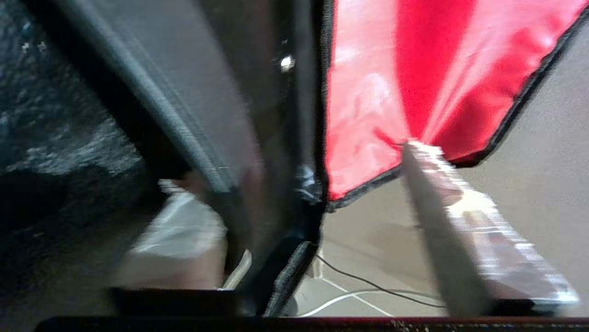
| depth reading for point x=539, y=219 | 308 millimeters |
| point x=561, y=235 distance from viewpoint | 307 millimeters |
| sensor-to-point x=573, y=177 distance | 258 millimeters |
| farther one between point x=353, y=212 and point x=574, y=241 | Point x=353, y=212 |
